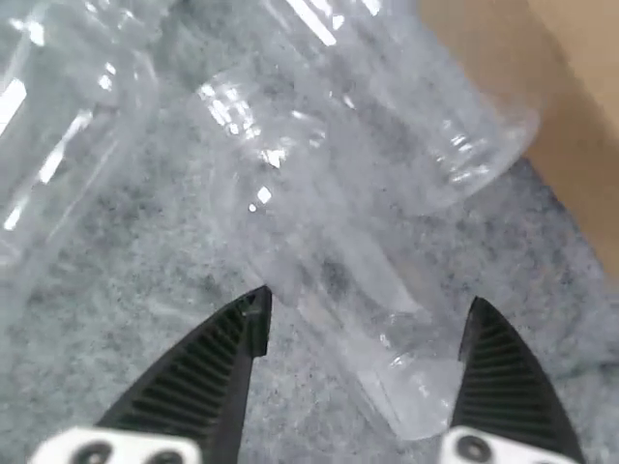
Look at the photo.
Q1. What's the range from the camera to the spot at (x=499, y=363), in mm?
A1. 101 mm

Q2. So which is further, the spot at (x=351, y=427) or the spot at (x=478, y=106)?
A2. the spot at (x=351, y=427)

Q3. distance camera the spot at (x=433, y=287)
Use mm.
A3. 159 mm

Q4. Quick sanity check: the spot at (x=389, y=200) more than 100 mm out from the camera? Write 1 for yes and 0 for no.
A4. 1

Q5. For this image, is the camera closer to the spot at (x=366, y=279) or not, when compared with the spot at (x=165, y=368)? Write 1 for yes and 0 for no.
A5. 0

